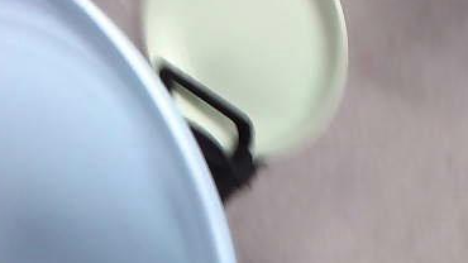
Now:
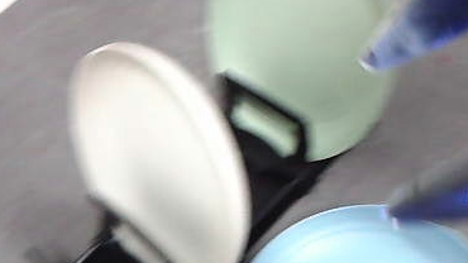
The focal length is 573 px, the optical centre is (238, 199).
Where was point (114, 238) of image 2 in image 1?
hidden
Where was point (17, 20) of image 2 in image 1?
out of view
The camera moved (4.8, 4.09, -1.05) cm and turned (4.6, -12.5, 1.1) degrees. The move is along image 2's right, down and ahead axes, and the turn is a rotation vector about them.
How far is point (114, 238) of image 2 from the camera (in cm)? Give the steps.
In image 1: hidden, so can't triangulate
Depth ≈ 51.3 cm
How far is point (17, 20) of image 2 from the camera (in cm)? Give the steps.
In image 1: out of view, so can't triangulate
Depth ≈ 77.0 cm
